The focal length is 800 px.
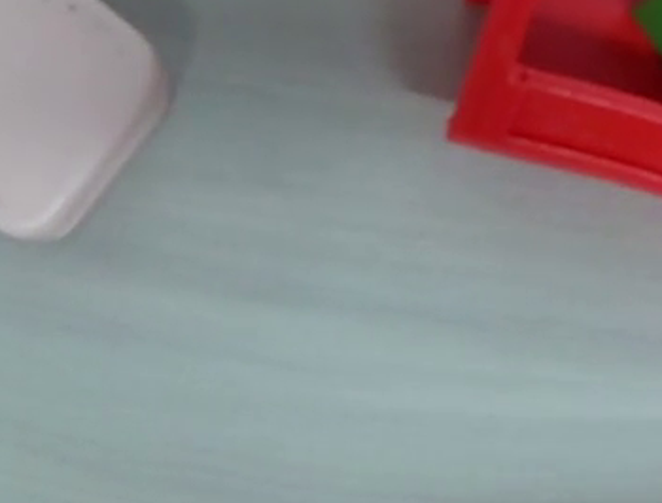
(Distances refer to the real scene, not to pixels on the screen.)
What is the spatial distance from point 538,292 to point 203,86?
123mm

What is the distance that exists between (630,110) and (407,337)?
9.5 cm

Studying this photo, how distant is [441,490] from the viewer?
239 millimetres

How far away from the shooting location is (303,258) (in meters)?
0.240

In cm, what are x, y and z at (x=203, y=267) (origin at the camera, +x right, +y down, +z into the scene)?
(-3.8, 0.5, 23.8)

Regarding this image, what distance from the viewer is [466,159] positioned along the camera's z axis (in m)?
0.245

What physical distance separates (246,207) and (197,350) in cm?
4.6

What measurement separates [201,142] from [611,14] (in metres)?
0.144

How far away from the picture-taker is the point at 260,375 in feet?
0.778

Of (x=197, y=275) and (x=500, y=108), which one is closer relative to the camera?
(x=500, y=108)

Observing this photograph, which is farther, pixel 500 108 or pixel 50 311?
pixel 50 311

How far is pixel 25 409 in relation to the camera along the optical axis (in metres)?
0.231

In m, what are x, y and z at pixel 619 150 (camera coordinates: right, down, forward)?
(0.082, -0.028, 0.214)

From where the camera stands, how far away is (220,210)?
9.42 inches

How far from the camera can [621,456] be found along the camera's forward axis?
0.243m

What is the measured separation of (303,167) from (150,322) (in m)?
0.067

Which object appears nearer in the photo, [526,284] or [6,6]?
[6,6]

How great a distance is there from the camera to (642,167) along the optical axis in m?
0.216

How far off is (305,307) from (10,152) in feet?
0.323

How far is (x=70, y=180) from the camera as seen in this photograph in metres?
0.208

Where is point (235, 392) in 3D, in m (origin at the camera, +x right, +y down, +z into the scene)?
(-0.029, 0.043, 0.236)
